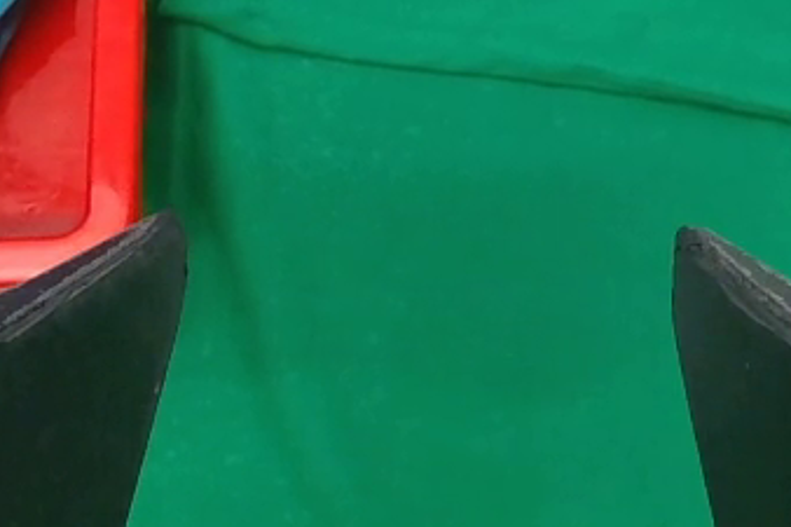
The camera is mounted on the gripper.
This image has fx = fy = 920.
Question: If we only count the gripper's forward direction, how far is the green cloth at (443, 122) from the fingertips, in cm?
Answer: 15.7 centimetres

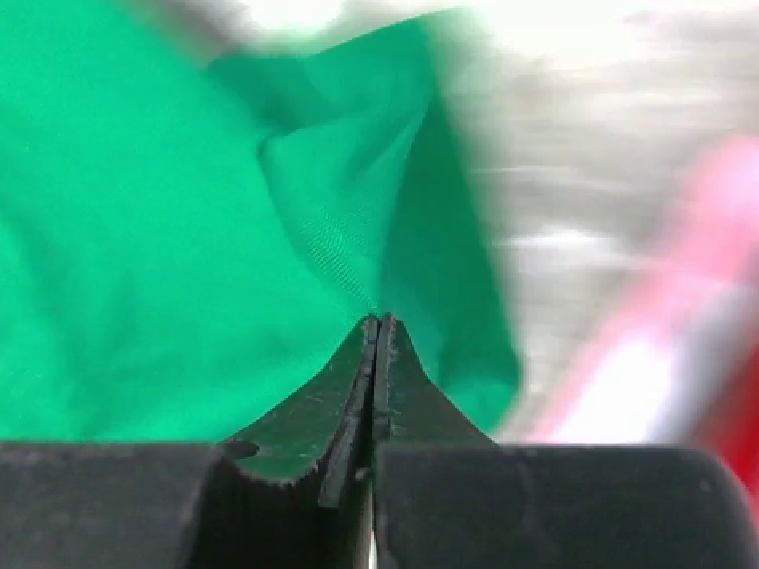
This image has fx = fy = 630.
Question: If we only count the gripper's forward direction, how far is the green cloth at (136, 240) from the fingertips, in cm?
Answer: 8.2 centimetres

